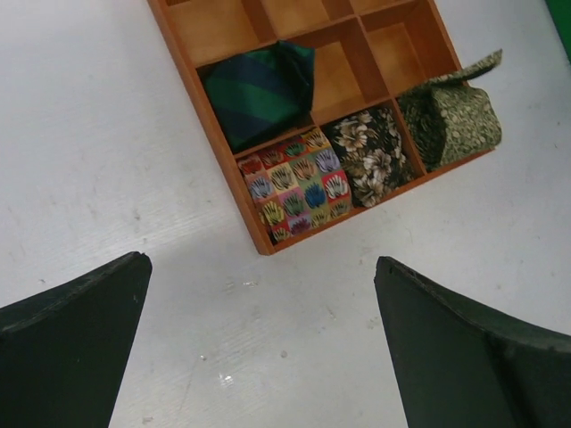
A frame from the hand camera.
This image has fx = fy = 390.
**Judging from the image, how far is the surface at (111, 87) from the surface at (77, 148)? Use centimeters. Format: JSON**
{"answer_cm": 6.5}

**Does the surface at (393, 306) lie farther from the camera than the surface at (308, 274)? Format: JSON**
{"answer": false}

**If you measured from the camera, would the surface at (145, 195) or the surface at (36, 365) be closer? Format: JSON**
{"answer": "surface at (36, 365)"}

